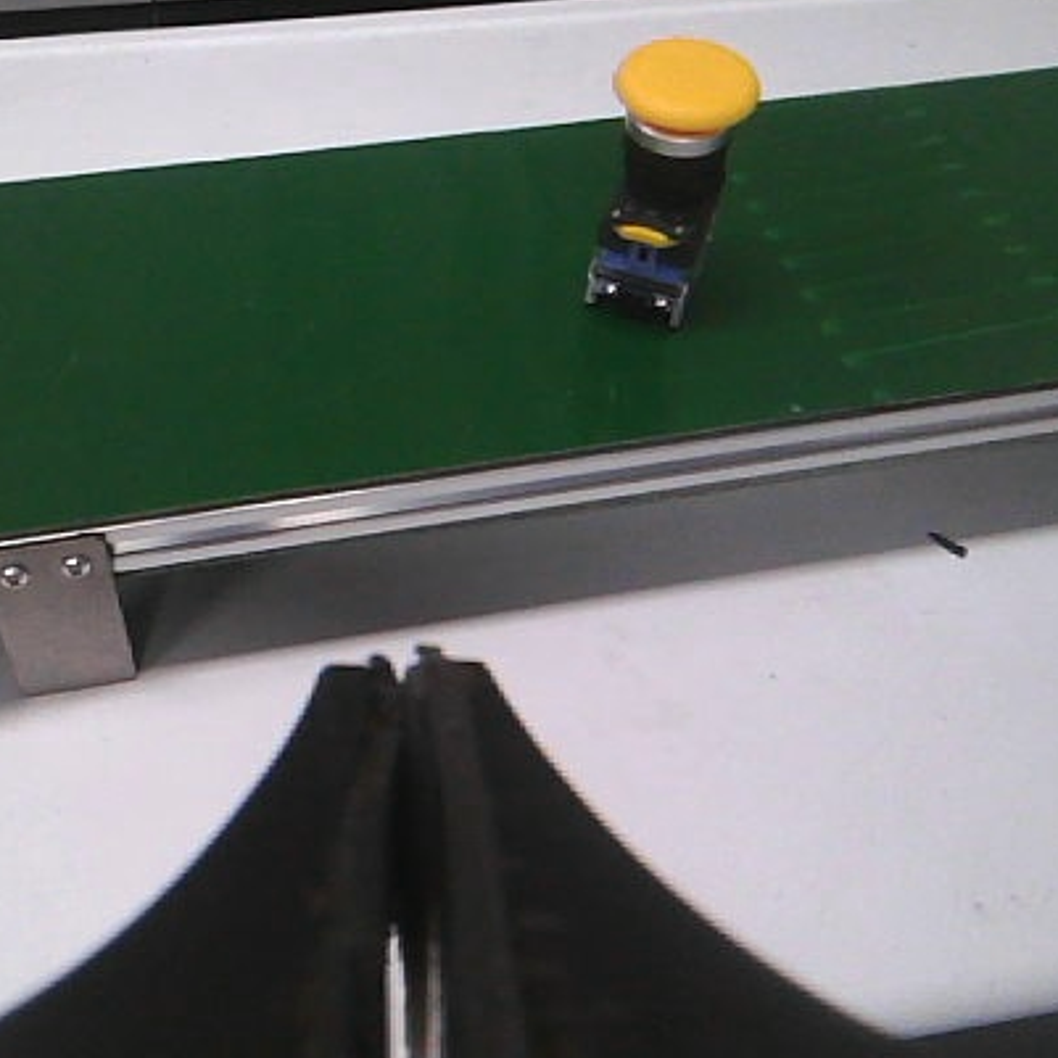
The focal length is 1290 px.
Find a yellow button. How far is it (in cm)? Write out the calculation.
Pixel: (676, 85)
Opposite edges: (616, 85), (758, 85)
Size in pixels = 758 - 616 = 142 px
Actual size: about 3.6 cm
Distance from the camera = focal length * actual size / size in pixels = 1290 * 3.6 / 142 = 32.7 cm
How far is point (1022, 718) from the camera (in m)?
0.38
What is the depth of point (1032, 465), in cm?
44.8
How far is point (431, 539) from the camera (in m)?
0.42
